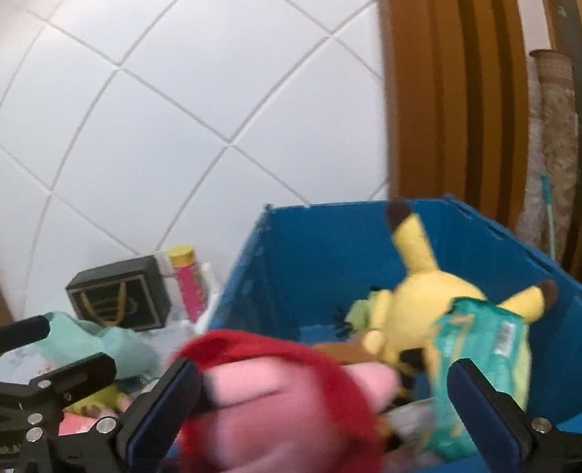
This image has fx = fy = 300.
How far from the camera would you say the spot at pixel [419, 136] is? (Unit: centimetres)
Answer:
71.8 centimetres
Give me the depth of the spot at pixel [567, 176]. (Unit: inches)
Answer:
29.3 inches
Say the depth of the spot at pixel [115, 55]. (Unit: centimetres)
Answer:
62.8 centimetres
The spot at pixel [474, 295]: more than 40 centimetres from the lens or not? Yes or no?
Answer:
No
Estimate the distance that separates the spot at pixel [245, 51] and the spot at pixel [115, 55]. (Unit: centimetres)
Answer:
37.6 centimetres
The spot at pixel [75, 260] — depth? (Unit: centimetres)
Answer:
79.4 centimetres
